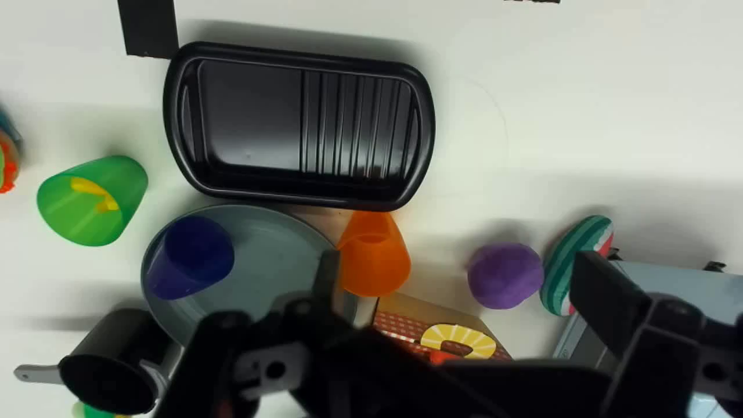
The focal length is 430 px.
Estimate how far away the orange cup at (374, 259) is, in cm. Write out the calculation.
Physical size ≈ 9.0 cm
Opposite edges: (374, 212), (374, 296)
Size in the image = 296 − 212 = 84 px
Distance from the camera = focal length × physical size ÷ size in the image = 430 × 9.0 ÷ 84 = 46.1 cm
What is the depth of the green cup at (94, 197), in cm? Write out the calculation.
Physical size ≈ 8.0 cm
Opposite edges: (83, 163), (109, 243)
Size in the image = √((109 − 83)² + (243 − 163)²) = 84 px
Distance from the camera = focal length × physical size ÷ size in the image = 430 × 8.0 ÷ 84 = 41.0 cm
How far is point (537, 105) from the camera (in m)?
0.419
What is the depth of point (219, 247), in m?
0.475
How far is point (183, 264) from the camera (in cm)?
43.1
